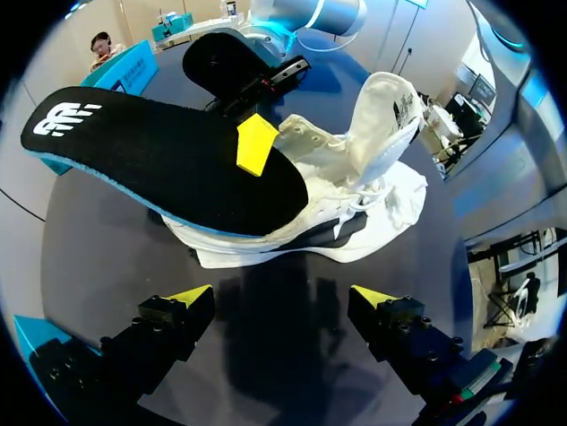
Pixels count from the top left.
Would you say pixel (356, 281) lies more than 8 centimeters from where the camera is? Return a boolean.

true

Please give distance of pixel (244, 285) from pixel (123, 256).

approximately 18.2 centimeters

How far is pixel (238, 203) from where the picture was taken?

approximately 11.3 centimeters

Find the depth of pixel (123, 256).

approximately 18.8 centimeters

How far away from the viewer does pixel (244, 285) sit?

approximately 19.0 centimeters

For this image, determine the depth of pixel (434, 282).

approximately 19.5 centimeters

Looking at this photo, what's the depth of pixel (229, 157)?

approximately 11.5 centimeters

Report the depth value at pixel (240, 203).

approximately 11.4 centimeters

